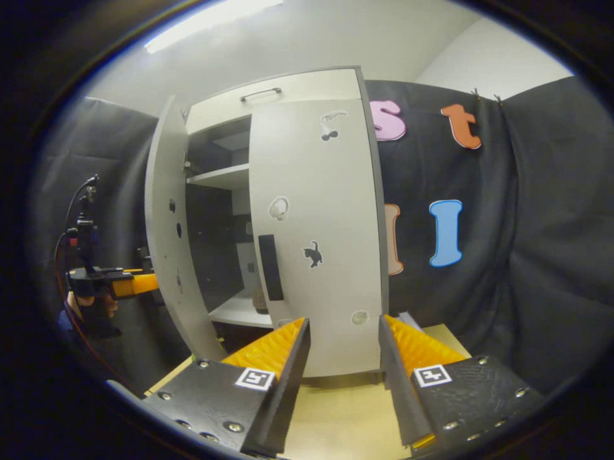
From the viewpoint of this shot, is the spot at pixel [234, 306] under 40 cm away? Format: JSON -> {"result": false}
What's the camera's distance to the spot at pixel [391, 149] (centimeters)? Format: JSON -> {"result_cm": 71.3}
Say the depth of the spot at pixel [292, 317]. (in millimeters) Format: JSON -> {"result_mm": 447}
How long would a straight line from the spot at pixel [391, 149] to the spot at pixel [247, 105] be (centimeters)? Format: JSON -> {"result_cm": 56.1}
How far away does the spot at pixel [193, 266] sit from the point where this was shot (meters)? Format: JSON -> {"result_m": 0.527}
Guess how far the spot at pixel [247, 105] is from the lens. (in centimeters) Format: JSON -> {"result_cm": 45.5}
